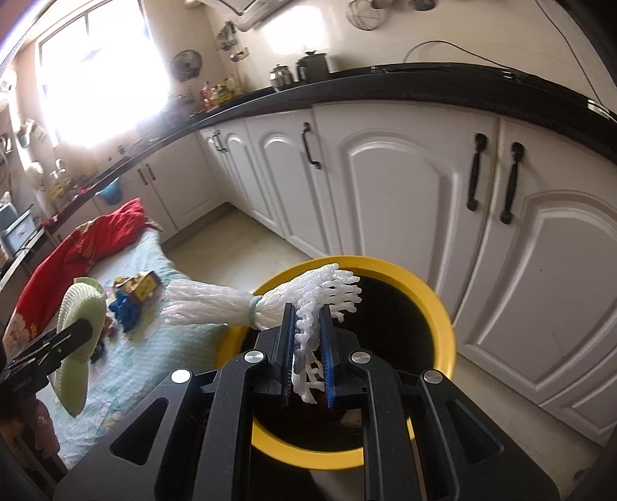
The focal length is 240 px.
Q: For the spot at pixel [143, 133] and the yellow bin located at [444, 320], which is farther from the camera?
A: The spot at pixel [143, 133]
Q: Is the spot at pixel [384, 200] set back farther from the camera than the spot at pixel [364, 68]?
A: No
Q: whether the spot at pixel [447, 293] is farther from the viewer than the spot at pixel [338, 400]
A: Yes
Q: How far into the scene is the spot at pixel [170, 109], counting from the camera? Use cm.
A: 144.1 cm
